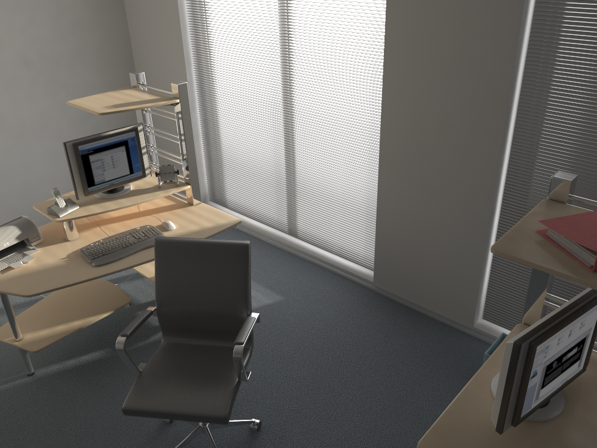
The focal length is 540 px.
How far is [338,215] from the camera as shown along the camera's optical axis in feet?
13.6

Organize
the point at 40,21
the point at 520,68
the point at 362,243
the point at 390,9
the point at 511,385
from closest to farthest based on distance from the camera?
the point at 511,385 → the point at 520,68 → the point at 390,9 → the point at 362,243 → the point at 40,21

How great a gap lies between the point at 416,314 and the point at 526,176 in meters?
1.26

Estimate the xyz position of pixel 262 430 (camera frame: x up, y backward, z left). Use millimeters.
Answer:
(-1118, -2949, 192)

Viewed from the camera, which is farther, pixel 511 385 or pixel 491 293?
pixel 491 293

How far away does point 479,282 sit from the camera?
3417 millimetres

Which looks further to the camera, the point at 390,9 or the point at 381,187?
the point at 381,187

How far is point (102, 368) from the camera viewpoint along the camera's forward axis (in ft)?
11.2

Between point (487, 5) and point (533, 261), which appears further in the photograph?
point (487, 5)

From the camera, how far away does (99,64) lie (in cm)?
488

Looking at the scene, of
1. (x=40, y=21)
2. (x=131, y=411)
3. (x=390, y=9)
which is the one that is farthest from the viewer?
(x=40, y=21)

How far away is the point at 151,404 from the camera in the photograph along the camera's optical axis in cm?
242

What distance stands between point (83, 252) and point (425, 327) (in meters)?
2.24

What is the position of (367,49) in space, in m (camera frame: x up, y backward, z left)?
(1.10, -3.42, -0.44)

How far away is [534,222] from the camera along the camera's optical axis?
73.7 inches

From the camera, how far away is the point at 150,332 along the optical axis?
3.70 m

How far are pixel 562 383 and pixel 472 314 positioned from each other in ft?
5.52

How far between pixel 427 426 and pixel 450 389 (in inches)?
12.7

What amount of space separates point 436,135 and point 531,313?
1331 mm

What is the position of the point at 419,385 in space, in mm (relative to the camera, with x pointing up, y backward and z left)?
(-950, -3208, -716)

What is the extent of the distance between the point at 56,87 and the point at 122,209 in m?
1.67

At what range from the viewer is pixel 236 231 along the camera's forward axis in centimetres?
491

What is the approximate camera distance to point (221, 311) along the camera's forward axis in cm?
271
